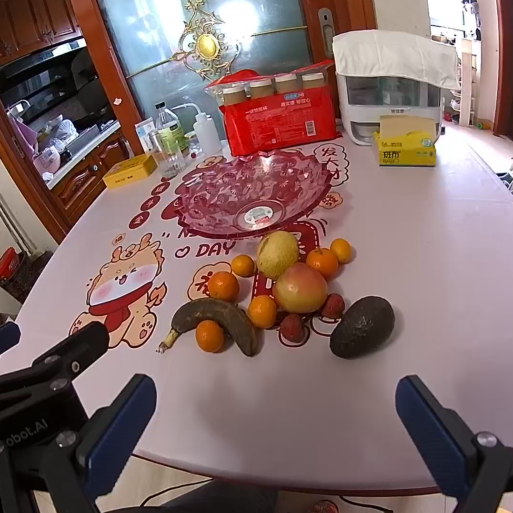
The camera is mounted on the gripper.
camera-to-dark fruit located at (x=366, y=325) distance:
11.8in.
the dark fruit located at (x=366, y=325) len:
3.1in.
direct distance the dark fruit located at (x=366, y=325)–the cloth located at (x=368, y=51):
23.1in.
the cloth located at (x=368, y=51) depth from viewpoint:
17.6in.
